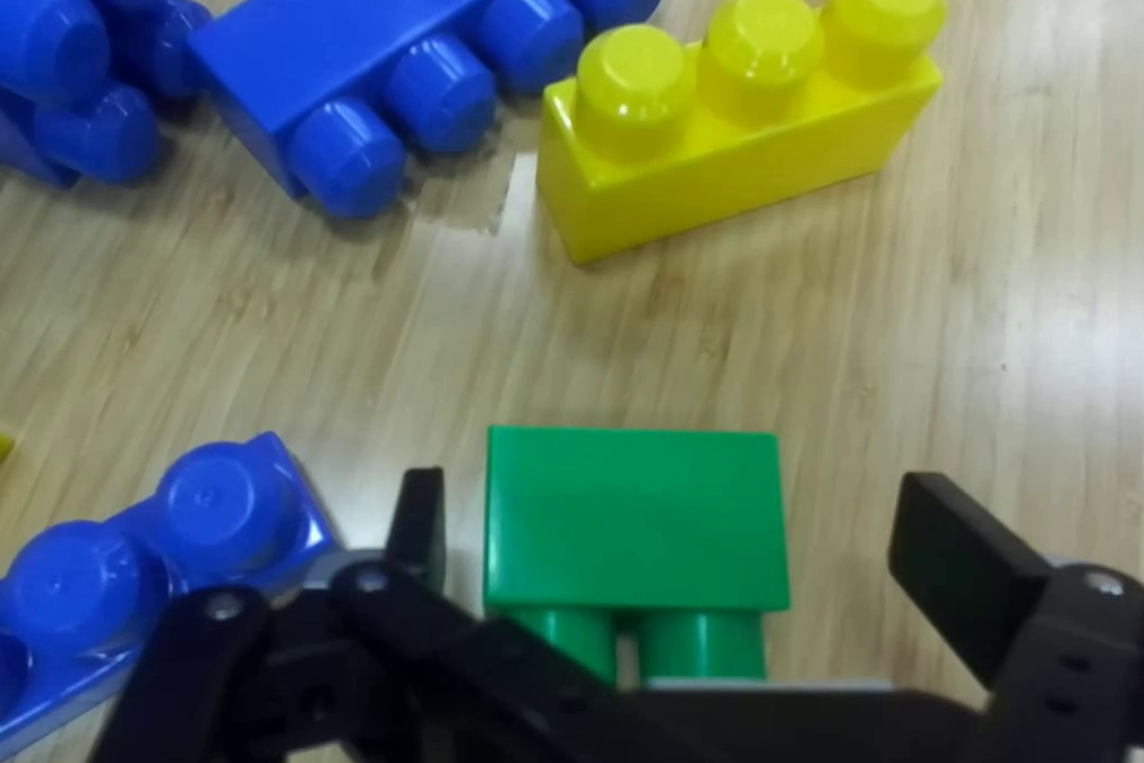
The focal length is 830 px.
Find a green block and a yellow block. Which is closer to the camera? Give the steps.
Green block: pixel (634, 515), depth ≈ 16.9 cm
Yellow block: pixel (704, 130), depth ≈ 20.3 cm
Comparison: 16.9 < 20.3
Answer: green block
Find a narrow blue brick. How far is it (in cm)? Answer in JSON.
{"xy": [352, 70], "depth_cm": 21.6}
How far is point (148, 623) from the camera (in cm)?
18.0
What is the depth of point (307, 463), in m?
0.214
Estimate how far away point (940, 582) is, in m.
0.143
